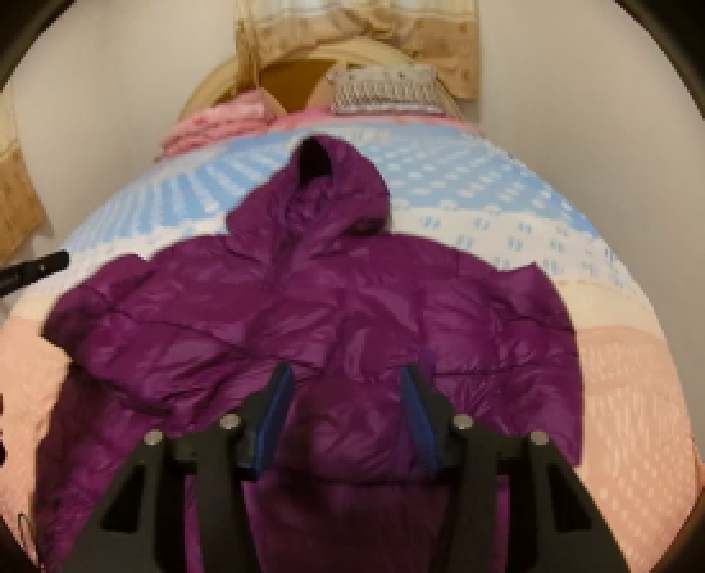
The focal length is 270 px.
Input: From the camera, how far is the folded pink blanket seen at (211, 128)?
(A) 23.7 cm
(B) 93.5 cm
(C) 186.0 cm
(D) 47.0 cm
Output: (B) 93.5 cm
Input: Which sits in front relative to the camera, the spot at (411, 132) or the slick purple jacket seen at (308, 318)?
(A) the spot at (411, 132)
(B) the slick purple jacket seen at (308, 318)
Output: (B) the slick purple jacket seen at (308, 318)
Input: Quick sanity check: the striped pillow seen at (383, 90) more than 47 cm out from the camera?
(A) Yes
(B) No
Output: (A) Yes
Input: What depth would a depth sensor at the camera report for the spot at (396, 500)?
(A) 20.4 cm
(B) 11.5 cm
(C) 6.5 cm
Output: (B) 11.5 cm
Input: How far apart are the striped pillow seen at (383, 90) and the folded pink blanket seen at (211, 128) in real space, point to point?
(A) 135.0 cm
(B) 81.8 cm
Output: (B) 81.8 cm
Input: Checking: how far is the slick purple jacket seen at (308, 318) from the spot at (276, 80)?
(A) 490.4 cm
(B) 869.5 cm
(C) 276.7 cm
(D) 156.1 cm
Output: (D) 156.1 cm
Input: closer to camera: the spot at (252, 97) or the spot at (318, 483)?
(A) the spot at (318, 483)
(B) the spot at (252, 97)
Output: (A) the spot at (318, 483)
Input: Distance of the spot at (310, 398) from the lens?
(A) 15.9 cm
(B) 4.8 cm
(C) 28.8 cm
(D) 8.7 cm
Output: (A) 15.9 cm
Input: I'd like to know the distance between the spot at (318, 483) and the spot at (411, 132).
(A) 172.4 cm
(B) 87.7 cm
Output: (B) 87.7 cm
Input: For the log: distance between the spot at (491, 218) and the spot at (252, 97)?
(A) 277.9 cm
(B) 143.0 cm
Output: (B) 143.0 cm
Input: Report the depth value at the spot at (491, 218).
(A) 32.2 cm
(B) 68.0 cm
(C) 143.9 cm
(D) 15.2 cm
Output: (A) 32.2 cm
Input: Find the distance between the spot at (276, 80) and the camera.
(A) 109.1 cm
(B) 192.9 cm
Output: (A) 109.1 cm
